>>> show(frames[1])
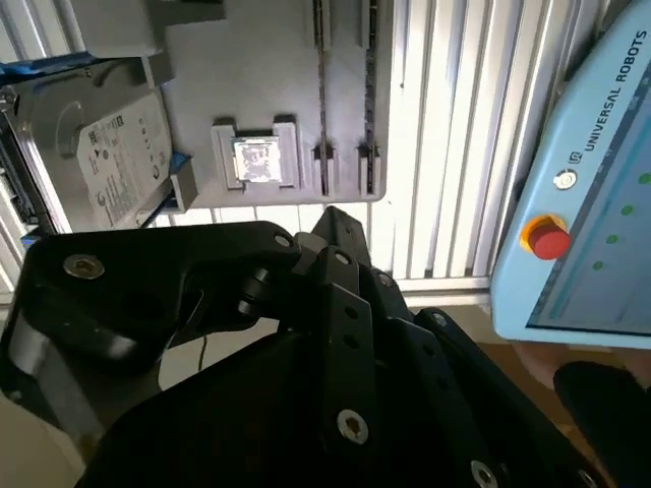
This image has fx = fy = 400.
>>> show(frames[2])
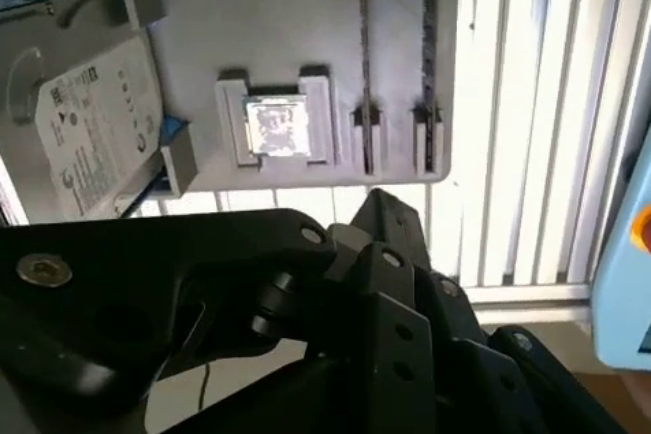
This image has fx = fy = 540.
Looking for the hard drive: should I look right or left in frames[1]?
left
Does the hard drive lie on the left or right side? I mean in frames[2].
left
